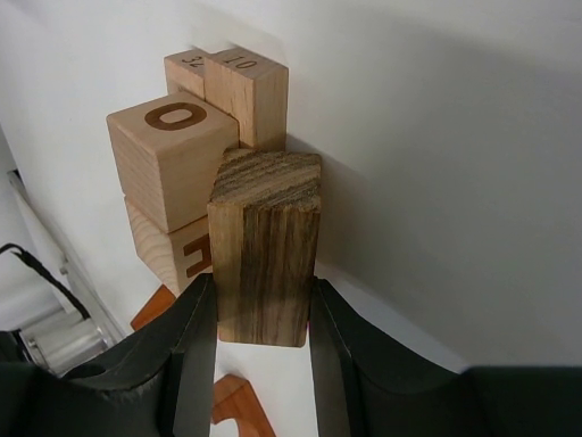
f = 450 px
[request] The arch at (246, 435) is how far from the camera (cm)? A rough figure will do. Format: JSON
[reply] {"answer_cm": 27}
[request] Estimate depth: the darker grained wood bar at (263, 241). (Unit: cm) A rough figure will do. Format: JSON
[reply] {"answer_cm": 12}
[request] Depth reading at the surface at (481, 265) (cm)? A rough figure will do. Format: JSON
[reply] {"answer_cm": 11}
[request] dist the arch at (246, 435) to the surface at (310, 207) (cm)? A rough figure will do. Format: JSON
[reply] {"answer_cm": 20}
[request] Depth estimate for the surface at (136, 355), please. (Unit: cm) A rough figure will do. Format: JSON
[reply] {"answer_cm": 8}
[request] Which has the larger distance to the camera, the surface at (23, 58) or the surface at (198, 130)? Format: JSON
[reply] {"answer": "surface at (23, 58)"}
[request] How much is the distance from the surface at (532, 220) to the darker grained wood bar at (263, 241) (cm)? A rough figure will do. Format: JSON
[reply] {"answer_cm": 7}
